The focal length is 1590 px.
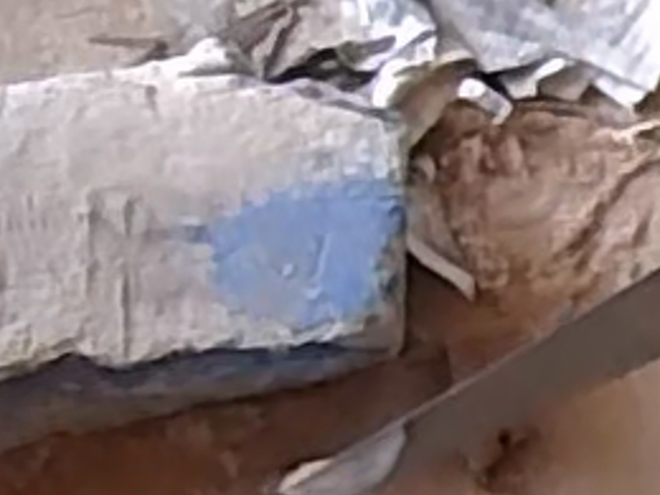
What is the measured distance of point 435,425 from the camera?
60.0 centimetres

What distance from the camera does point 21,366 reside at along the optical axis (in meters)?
0.55

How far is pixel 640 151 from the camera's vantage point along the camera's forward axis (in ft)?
2.03

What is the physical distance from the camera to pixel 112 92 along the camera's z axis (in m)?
0.56

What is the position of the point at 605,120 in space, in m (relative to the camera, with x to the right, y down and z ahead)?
(0.108, -0.050, 0.619)

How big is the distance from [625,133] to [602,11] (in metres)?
0.05

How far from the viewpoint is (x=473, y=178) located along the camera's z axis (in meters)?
0.62

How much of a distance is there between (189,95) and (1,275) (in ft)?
0.29

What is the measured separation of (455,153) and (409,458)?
0.12 meters

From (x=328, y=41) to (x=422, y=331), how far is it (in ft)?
0.41

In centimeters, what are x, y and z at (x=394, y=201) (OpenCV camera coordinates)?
(2.2, -1.6, 54.7)

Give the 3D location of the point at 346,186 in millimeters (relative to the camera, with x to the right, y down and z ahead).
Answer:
(6, -21, 546)

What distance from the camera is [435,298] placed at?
0.60m

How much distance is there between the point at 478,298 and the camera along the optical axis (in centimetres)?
60.5

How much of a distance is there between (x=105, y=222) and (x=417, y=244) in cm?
12.4

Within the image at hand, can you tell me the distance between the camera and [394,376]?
1.956ft

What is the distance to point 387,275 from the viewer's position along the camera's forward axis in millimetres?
540

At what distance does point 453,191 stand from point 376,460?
107 mm
